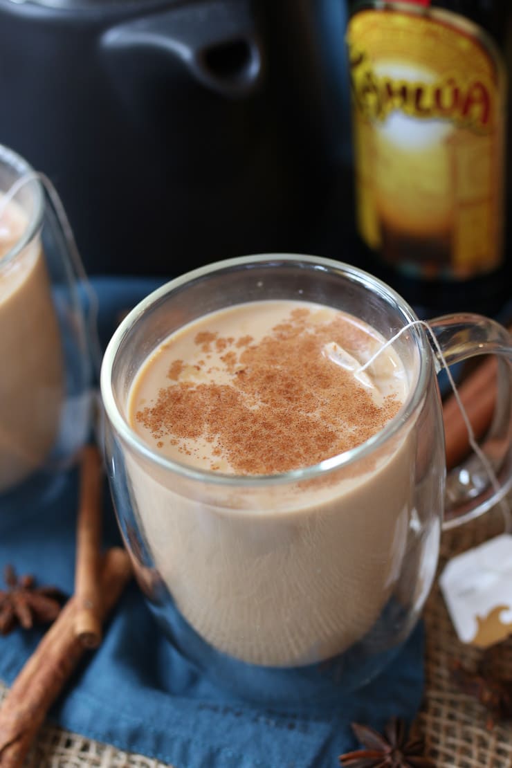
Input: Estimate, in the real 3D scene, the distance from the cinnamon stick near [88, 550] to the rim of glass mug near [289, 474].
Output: 0.137 m
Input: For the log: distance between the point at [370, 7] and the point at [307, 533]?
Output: 0.205 m
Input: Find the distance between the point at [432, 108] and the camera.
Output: 0.504 m
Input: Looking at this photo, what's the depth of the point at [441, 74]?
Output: 0.496 m
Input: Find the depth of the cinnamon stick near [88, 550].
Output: 0.466 m
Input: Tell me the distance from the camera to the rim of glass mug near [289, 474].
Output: 0.347 m
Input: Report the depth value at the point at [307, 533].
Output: 0.367 m
